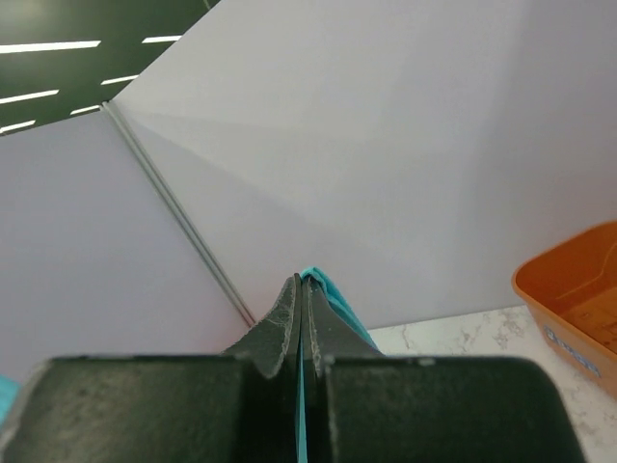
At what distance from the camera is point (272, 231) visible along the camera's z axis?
1.077 meters

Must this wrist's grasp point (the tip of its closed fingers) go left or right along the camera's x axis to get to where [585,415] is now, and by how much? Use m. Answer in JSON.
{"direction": "right", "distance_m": 0.457}

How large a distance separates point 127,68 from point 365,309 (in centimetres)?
366.0

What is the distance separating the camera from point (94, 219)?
0.973m

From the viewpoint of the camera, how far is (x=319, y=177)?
0.933 meters

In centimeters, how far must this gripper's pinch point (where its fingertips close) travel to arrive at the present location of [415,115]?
71.6

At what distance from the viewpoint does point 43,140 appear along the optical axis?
3.042ft

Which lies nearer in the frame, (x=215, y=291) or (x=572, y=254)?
(x=572, y=254)

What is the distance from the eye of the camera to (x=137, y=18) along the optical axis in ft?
10.774

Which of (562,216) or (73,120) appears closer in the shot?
(562,216)

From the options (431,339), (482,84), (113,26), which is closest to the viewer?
(482,84)

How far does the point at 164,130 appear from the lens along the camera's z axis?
1.050 m

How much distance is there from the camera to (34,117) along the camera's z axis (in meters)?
3.454

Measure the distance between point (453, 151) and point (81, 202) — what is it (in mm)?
904

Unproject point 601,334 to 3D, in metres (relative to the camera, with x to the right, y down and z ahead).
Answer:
(0.550, 0.190, 0.697)

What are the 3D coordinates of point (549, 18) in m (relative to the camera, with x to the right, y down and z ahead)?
(0.403, -0.354, 0.618)

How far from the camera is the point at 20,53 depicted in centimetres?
294.3

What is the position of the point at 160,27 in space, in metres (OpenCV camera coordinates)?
(-1.363, -1.908, 3.478)

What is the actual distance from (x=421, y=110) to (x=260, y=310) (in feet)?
2.670

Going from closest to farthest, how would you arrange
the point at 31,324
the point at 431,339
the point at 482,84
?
the point at 482,84 → the point at 31,324 → the point at 431,339

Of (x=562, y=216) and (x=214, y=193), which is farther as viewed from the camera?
(x=214, y=193)

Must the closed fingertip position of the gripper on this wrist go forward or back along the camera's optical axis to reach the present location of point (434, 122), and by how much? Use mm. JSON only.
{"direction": "forward", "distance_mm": 619}

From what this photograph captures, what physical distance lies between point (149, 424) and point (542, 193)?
2.880 ft

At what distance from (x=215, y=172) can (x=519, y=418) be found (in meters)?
1.072

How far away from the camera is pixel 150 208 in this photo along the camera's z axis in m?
1.114

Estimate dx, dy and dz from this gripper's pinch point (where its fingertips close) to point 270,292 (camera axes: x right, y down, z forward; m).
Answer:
(-0.114, 0.172, 1.056)

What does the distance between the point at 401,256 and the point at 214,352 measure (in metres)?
0.644
